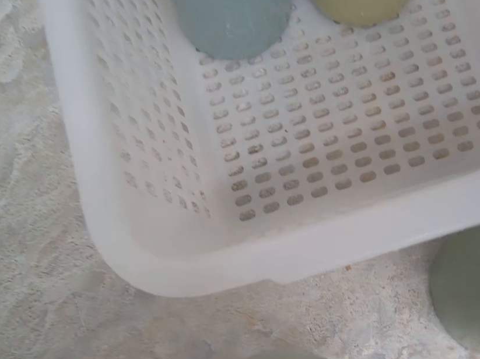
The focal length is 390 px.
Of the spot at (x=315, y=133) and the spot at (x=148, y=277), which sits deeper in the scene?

The spot at (x=315, y=133)

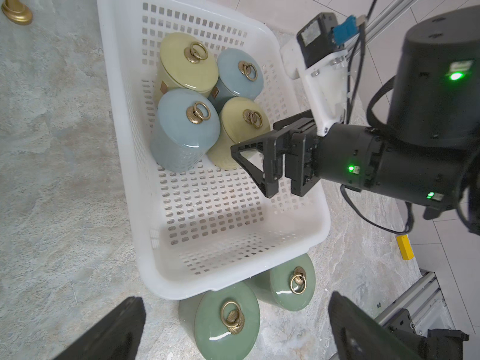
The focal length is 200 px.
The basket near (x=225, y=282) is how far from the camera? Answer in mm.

203 mm

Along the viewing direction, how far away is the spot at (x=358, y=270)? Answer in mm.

451 mm

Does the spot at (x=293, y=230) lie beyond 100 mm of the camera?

Yes

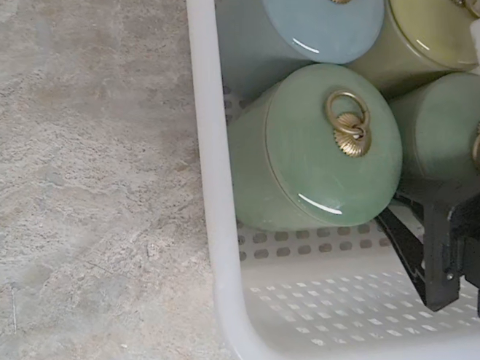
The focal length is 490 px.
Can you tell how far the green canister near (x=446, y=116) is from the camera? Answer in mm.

280 mm

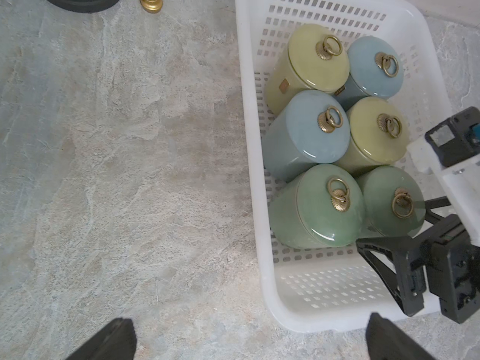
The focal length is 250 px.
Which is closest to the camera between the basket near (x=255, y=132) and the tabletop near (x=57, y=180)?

The basket

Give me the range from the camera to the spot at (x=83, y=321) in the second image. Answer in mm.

220 mm

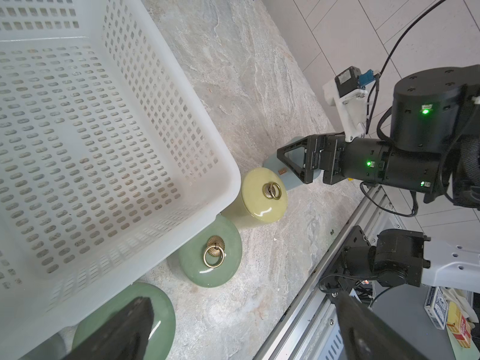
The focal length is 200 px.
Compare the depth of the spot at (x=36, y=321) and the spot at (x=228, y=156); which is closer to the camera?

The spot at (x=36, y=321)

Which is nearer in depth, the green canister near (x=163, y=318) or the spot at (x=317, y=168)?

The green canister near (x=163, y=318)

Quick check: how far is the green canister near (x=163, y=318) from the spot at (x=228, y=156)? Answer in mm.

172 mm

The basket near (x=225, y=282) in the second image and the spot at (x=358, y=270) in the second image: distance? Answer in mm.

387 mm

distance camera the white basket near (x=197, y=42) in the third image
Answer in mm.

222 mm

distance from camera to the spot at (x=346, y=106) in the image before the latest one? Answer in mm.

315 mm

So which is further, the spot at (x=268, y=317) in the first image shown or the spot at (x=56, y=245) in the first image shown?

The spot at (x=56, y=245) in the first image shown

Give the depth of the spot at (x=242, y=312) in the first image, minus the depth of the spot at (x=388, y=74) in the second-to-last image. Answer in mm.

-62 mm

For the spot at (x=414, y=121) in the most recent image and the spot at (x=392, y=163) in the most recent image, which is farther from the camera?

The spot at (x=392, y=163) in the most recent image

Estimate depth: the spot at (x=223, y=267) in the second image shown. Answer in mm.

214 mm

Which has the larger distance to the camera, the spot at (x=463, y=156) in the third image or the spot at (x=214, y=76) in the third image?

The spot at (x=463, y=156) in the third image

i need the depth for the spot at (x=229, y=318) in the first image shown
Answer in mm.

231 mm

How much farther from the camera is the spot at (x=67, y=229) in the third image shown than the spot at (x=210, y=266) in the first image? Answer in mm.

150 mm

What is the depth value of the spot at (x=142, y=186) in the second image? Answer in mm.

208 mm

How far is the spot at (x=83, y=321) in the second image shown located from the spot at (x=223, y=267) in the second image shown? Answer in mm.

169 mm

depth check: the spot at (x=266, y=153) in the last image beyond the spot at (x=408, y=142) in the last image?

Yes

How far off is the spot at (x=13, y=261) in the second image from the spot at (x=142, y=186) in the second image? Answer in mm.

158 mm

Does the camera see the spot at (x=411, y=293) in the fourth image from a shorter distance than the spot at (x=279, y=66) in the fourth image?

Yes

